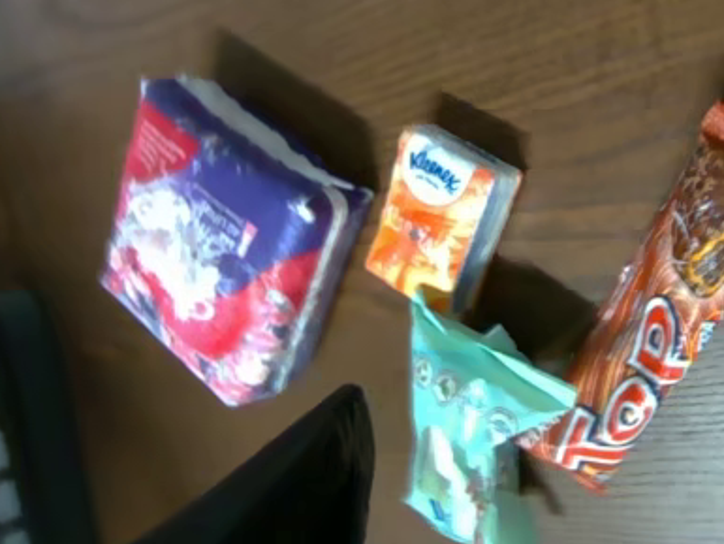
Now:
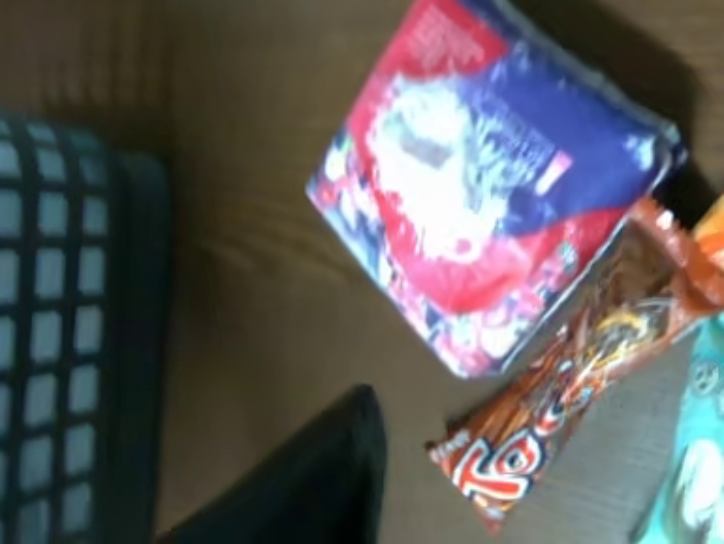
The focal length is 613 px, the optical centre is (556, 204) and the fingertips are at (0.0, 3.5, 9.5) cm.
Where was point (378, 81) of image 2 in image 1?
[124, 188]
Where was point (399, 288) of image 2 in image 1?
[178, 348]
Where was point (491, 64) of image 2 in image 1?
[190, 161]
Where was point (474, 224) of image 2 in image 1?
[200, 290]
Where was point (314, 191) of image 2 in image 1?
[107, 282]
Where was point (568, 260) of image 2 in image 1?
[279, 302]
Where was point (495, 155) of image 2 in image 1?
[205, 233]
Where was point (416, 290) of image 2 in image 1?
[188, 347]
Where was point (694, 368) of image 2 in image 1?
[415, 363]
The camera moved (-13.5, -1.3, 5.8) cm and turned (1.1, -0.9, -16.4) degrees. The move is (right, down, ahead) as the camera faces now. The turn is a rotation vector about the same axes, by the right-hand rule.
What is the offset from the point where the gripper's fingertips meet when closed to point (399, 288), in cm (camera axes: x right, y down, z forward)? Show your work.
Same point in image 1: (178, 348)
Lens distortion: small
With the camera's turn undone = (178, 348) rotated by (-1.1, 0.9, 16.4) degrees = (163, 248)
Disparity in x = 163 − 399 = -236 px
Pixels from centre = 163 − 556 = -393 px
Depth = (focal length × move right − pixels from centre × move ahead) ÷ disparity = (613 × (-13.5) − (-393) × 5.8) ÷ (-236) = (-8275.5 − (-2279.4)) ÷ (-236) = -5996.1 ÷ (-236) = 25.4 cm
Right of the camera = (x − centre x) × depth ÷ focal length = (399 − 556) × 25.4 ÷ 613 = -6.5 cm
Down from the camera = (y − centre y) × depth ÷ focal length = (288 − 204) × 25.4 ÷ 613 = 3.5 cm
From the fingertips = (right, down, depth) − fingertips = (-6.5, 3.5, 25.4) − (0.0, 3.5, 9.5) = (-6.5, 0.0, 15.9) cm
Would closing now pinch that exact spot? no
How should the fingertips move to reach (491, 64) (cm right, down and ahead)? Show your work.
Same point in image 1: (190, 161)
Lens distortion: small
With the camera's turn undone = (190, 161) rotated by (-1.1, 0.9, 16.4) degrees = (229, 74)
Disparity in x = 229 − 491 = -262 px
Pixels from centre = 229 − 556 = -327 px
Depth = (focal length × move right − pixels from centre × move ahead) ÷ disparity = (613 × (-13.5) − (-327) × 5.8) ÷ (-262) = (-8275.5 − (-1896.6)) ÷ (-262) = -6378.9 ÷ (-262) = 24.3 cm
Right of the camera = (x − centre x) × depth ÷ focal length = (491 − 556) × 24.3 ÷ 613 = -2.6 cm
Down from the camera = (y − centre y) × depth ÷ focal length = (64 − 204) × 24.3 ÷ 613 = -5.5 cm
From the fingertips = (right, down, depth) − fingertips = (-2.6, -5.5, 24.3) − (0.0, 3.5, 9.5) = (-2.6, -9.0, 14.8) cm
Would closing now pinch that exact spot? no
